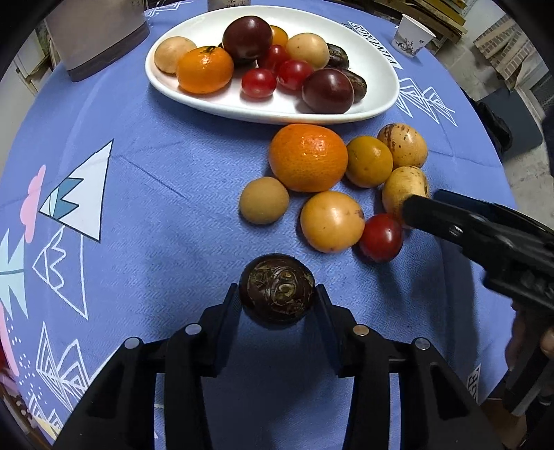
<question>the dark chestnut-like fruit at x=277, y=289, width
(Unit: meters)</question>
<answer>0.040 m</answer>
<question>Which is closer to where the photo was taken from, the dark chestnut-like fruit at x=277, y=289 or the white plate at x=381, y=100?</question>
<answer>the dark chestnut-like fruit</answer>
<question>How far back from the lens is the red tomato at x=381, y=237 in meters?</question>
<answer>0.122 m</answer>
